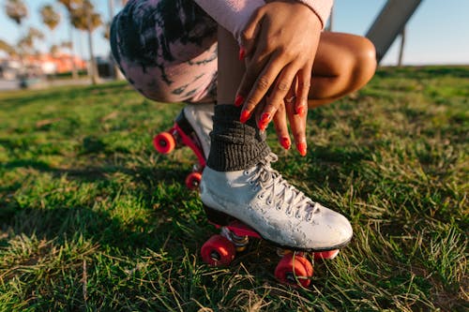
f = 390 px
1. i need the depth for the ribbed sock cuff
63.1 centimetres.
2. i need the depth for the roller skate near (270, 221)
64.7 centimetres.
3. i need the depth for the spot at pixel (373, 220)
75.9 centimetres.
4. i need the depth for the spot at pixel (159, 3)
77.0 centimetres.
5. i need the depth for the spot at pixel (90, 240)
77.1 centimetres.
